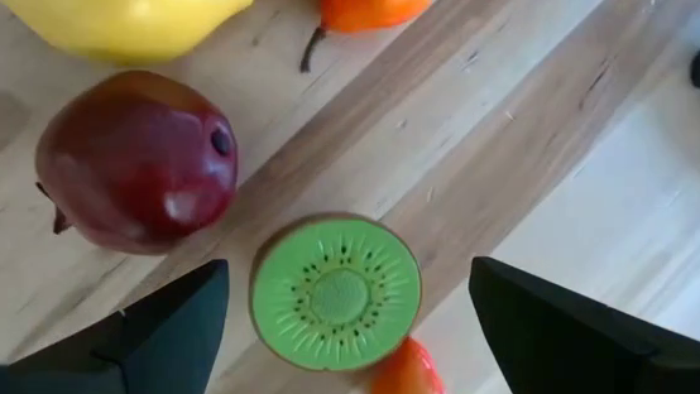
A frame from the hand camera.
Query: If you extend the line from the halved kiwi through the red apple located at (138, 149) beyond the red apple, does it keep heading right or left horizontally?
(a) right
(b) left
Result: b
Query: Which is horizontally closer to the image's right edge, the red apple or the halved kiwi?
(a) the halved kiwi
(b) the red apple
Result: a
